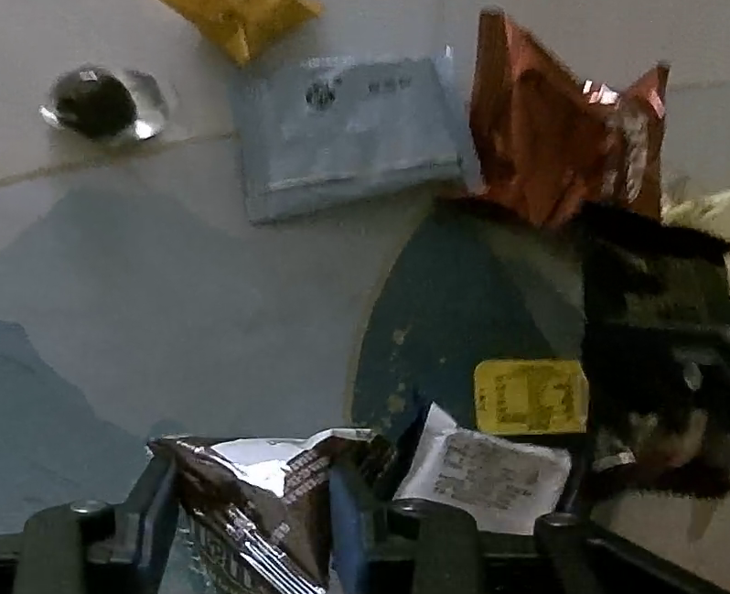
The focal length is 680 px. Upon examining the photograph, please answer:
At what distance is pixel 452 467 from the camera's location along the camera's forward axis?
8.58 inches

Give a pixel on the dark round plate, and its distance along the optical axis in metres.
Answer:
[441,297], 0.251 metres

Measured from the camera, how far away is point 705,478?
0.166 m

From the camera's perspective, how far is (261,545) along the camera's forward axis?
0.441 ft

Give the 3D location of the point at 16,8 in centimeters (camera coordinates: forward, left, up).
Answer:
(23.8, 13.9, 12.2)

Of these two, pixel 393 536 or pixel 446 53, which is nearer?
pixel 393 536

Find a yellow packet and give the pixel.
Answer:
[528,397]

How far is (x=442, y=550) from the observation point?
0.089 meters

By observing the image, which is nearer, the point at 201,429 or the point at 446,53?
the point at 201,429

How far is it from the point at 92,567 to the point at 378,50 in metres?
0.235

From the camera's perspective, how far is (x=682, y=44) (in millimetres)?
323

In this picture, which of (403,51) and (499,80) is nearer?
(499,80)

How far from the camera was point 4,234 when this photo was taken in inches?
8.54

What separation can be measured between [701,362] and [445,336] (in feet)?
0.394

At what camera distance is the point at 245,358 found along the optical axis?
0.748 ft

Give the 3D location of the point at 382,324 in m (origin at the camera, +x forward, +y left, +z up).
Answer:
(0.243, -0.006, -0.010)

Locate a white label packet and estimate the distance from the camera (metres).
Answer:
(482, 470), 0.221 metres

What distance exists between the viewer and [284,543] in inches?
5.28

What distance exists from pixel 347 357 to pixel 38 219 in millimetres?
120

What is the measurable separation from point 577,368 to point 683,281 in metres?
0.084
